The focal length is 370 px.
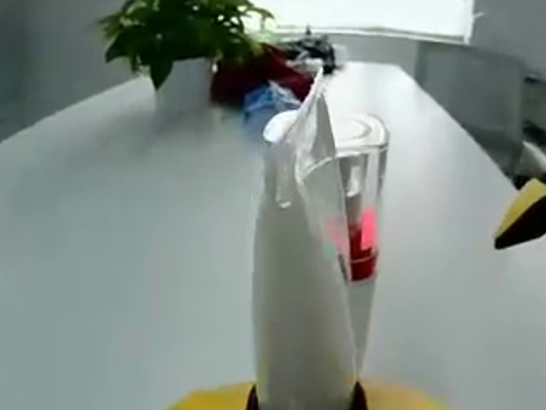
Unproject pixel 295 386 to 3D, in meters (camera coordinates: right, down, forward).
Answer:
(0.005, 0.044, 0.082)

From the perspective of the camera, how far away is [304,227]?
7.3 cm

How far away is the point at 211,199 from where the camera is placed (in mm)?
437

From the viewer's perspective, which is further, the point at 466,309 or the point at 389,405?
the point at 466,309

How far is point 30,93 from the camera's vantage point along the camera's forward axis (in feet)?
7.451

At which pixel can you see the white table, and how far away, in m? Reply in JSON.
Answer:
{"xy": [49, 287], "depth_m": 0.302}

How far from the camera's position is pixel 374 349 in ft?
0.765

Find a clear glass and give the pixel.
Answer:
[360, 171]

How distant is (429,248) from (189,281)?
0.741 feet

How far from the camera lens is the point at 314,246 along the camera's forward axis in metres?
0.074

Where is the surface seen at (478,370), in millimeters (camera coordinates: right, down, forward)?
(139, 112, 204)

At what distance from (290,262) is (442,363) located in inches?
8.01

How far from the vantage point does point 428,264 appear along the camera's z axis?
12.29 inches

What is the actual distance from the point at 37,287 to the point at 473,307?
1.297 feet

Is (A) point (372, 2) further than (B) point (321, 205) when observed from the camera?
Yes

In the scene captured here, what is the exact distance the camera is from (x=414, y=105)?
2.799 feet

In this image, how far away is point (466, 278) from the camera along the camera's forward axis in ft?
0.951

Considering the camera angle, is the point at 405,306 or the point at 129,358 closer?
the point at 129,358

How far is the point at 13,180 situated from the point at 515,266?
0.763 meters
